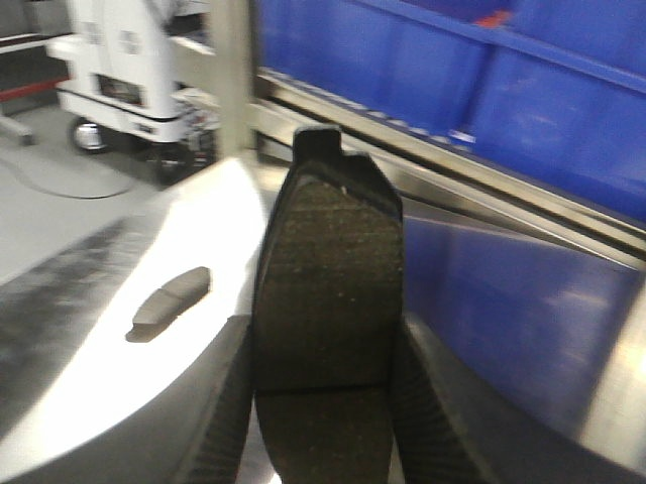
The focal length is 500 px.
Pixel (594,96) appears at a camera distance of 611 mm.
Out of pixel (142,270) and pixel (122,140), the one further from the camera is pixel (122,140).
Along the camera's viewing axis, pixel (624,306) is 525 mm out.
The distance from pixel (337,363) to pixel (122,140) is 2508 mm.
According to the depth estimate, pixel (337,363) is 116 mm from the camera.
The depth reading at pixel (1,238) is 1896 mm.
